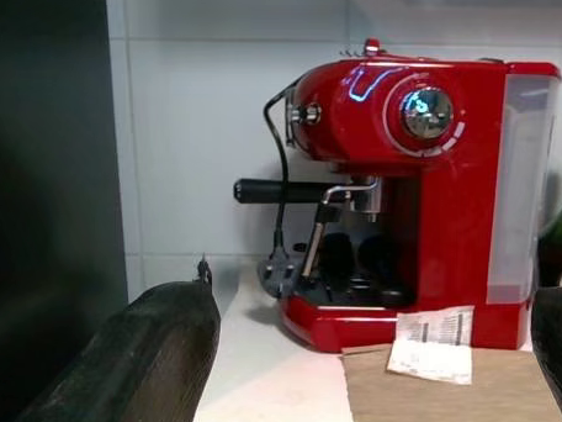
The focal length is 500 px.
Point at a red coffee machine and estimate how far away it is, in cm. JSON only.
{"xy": [417, 191], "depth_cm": 47.8}
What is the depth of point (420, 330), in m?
0.472
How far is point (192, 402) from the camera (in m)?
0.089
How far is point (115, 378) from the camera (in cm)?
6.2
